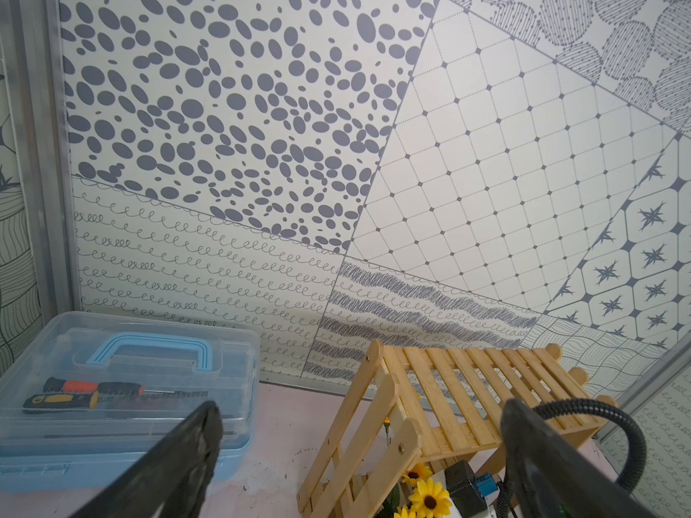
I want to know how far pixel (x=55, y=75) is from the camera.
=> about 33.9 centimeters
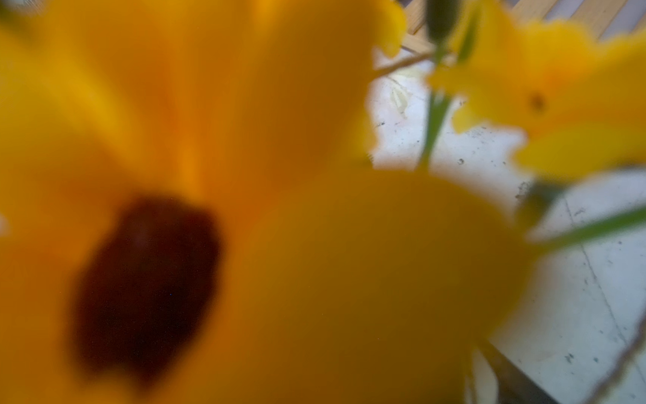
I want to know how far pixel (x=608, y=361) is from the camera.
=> about 11.1 centimeters
